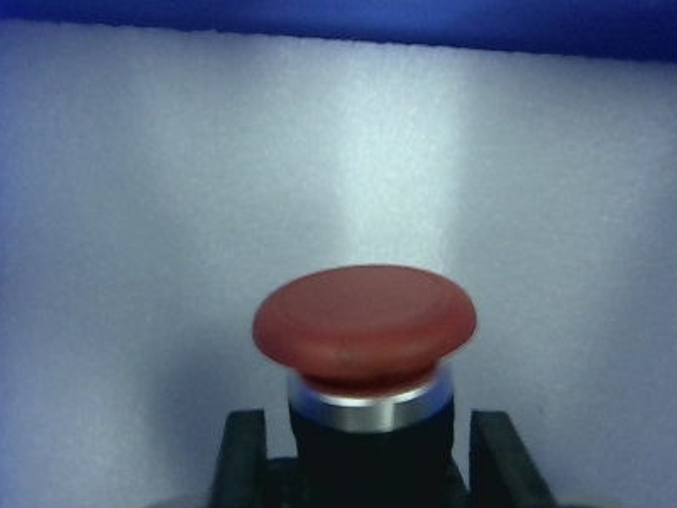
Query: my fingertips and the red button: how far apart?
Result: 1.5 inches
